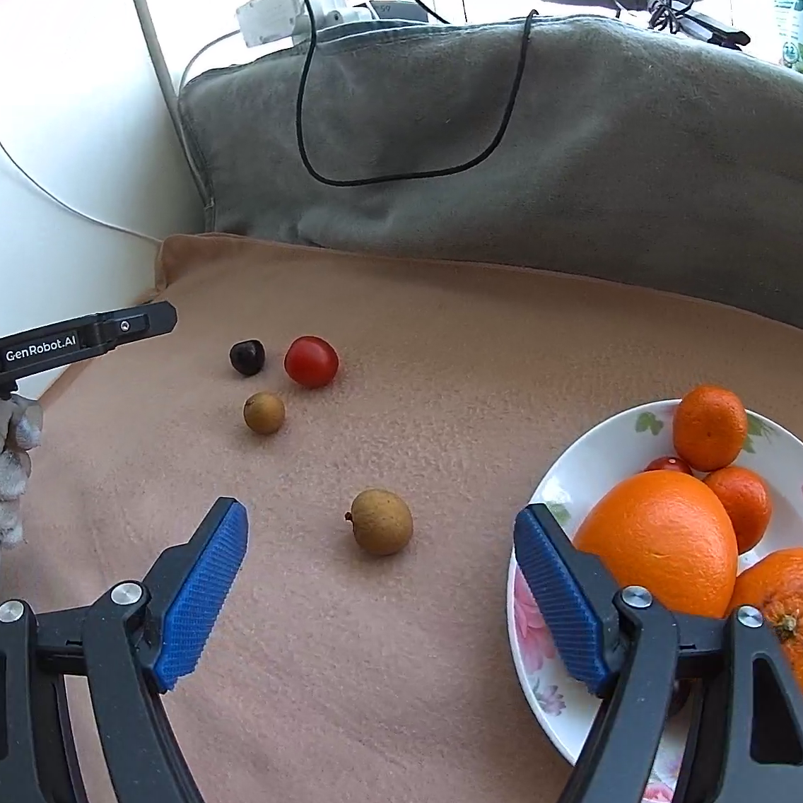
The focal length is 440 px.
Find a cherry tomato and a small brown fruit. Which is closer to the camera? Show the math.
Cherry tomato: pixel (309, 363), depth ≈ 26.7 cm
Small brown fruit: pixel (379, 516), depth ≈ 18.0 cm
Depths: 18.0 < 26.7
Answer: small brown fruit
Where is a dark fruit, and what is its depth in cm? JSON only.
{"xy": [246, 357], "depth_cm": 29.3}
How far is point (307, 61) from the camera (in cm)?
24.7
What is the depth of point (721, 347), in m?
0.219
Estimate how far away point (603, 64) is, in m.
0.172
